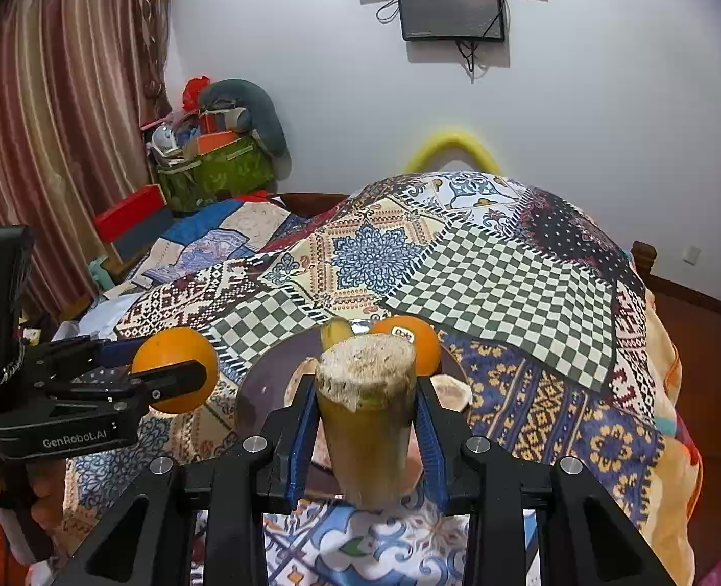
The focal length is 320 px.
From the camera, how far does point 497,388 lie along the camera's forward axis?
0.805 ft

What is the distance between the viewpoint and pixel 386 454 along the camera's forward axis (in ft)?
0.339

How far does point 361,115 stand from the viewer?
1.283 metres

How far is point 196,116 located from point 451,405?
186.4 centimetres

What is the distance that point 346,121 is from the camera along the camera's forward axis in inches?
52.37

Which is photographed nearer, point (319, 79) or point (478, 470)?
point (478, 470)

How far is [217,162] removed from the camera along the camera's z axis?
51.80 inches

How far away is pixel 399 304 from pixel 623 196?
4.169 feet

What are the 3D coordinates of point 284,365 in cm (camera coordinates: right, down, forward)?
(-7.2, 6.7, 28.5)

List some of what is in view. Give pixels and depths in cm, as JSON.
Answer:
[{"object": "cane", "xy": [367, 409], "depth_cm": 9.3}]

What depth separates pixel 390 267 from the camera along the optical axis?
0.406 metres

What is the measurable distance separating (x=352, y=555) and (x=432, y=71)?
4.615 feet

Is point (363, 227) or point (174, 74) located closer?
point (363, 227)

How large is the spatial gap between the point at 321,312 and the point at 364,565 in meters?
0.266

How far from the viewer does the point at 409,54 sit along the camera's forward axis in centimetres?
101.0

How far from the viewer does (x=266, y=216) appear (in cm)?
94.1

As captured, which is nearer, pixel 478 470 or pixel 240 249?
pixel 478 470

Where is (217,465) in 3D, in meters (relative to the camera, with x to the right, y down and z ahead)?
(-0.035, 0.042, 0.063)
